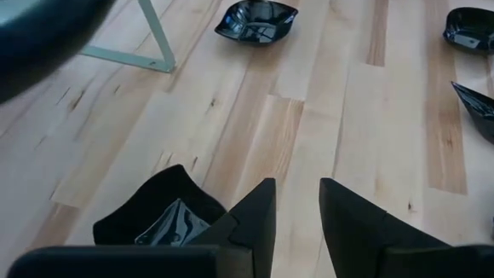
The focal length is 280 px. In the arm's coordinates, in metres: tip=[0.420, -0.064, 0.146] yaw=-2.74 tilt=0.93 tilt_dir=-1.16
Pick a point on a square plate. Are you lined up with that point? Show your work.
Square plate: at (162, 214)
Where the gripper would land, going straight down: (289, 263)
Error right in the image ≈ -0.115 m
Error up in the image ≈ 0.041 m
Image right, in the arm's axes = (cos(yaw), sin(yaw)) = (cos(-2.74), sin(-2.74)) = (-0.920, -0.391)
Image up, in the arm's axes = (-sin(yaw), cos(yaw)) = (0.391, -0.920)
Move = error right · image right + error up · image up = -0.115 · (-0.920, -0.391) + 0.041 · (0.391, -0.920) = (0.122, 0.007) m
Goal = tip + move = (0.420, -0.064) + (0.122, 0.007) = (0.542, -0.057) m
Distance to move = √(0.122² + 0.007²) = 0.122 m
Lined up (within 0.02 m)? 0.122 ≥ 0.02, so no
